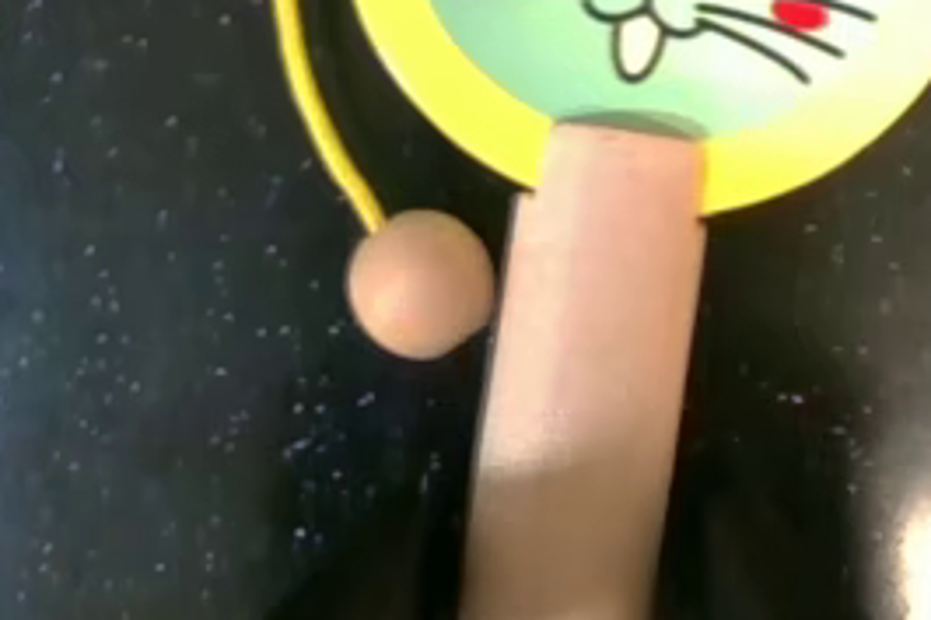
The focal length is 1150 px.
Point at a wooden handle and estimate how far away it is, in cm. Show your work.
Position in the image: (607, 243)
Edge pixels: (482, 443), (669, 470)
Size in pixels = √((669 - 482)² + (470 - 443)²) = 189 px
Physical size ≈ 1.4 cm
Distance from the camera = focal length × physical size / size in pixels = 1150 × 1.4 / 189 = 8.5 cm
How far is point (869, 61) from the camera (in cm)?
8.3
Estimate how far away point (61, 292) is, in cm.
10.0
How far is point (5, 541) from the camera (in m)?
0.10
